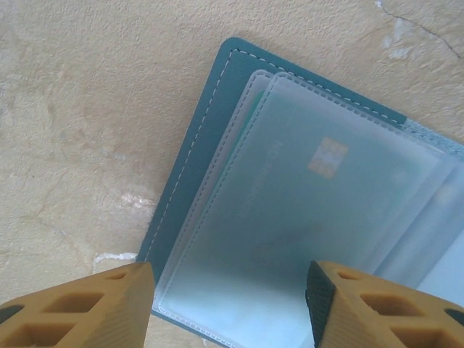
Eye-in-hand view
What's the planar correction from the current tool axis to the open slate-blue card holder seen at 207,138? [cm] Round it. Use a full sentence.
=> To aim the arm at the open slate-blue card holder seen at 207,138, jog it 1 cm left and 4 cm up.
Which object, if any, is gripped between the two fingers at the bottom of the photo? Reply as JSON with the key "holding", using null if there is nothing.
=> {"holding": null}
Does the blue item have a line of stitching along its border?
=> Yes, a line of pale stitching runs along its border.
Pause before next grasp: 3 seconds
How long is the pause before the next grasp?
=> 3 seconds
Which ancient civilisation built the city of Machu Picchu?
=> Machu Picchu was built by the Inca.
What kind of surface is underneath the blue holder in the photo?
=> A beige, stone-like surface
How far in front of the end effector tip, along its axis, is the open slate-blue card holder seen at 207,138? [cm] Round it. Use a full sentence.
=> Ignoring sideways offset, the open slate-blue card holder seen at 207,138 is ahead of the fingertips along the gripper's axis by 2 cm.
